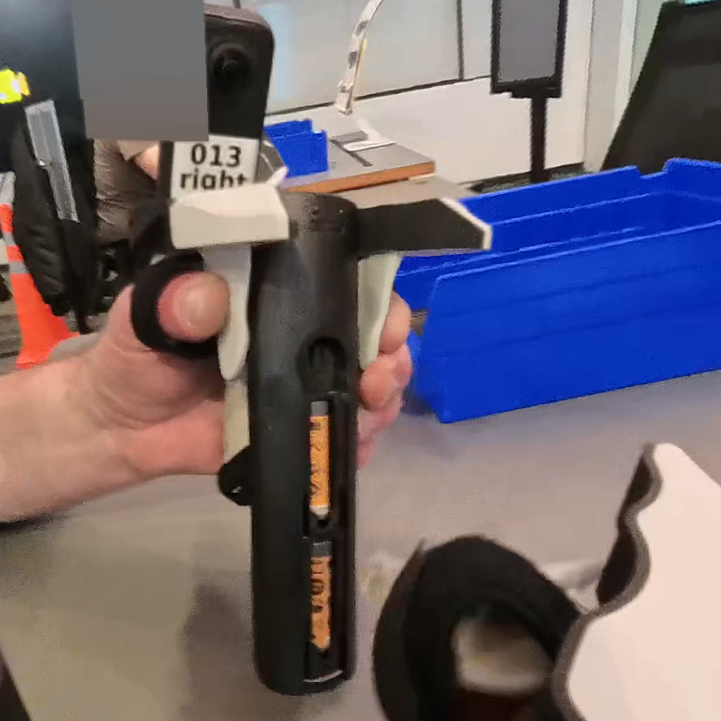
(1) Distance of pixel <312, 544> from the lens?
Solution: About 191mm
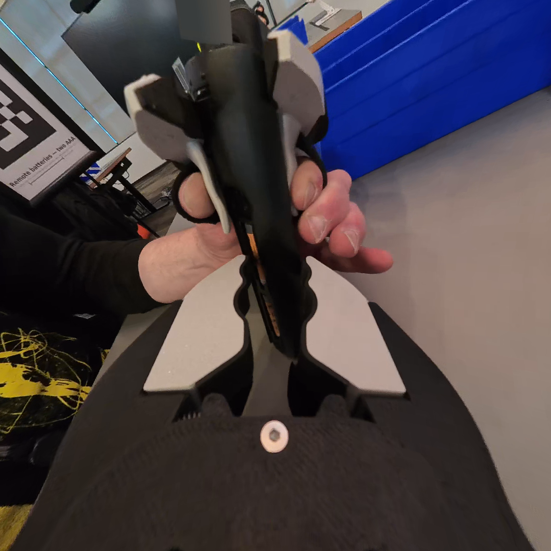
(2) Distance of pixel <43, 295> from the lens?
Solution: About 293mm
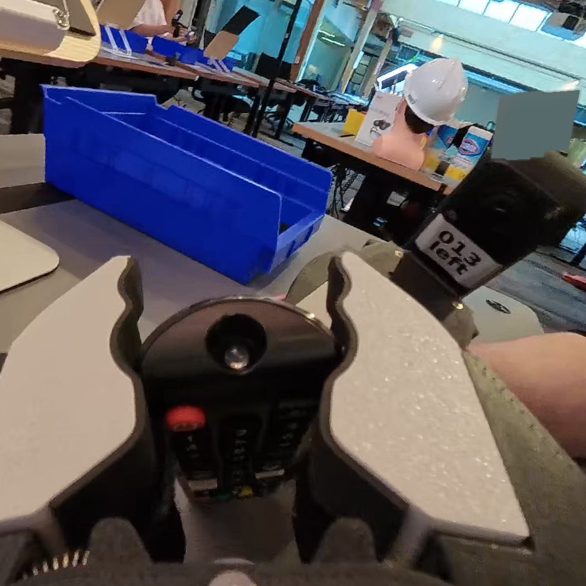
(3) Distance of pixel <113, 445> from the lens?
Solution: About 67mm
